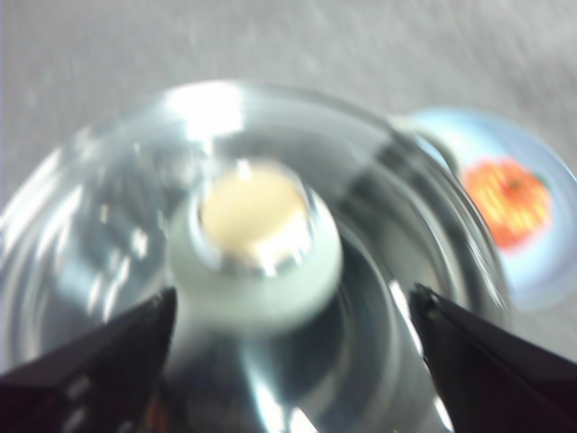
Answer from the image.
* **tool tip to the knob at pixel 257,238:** 0.025 meters.
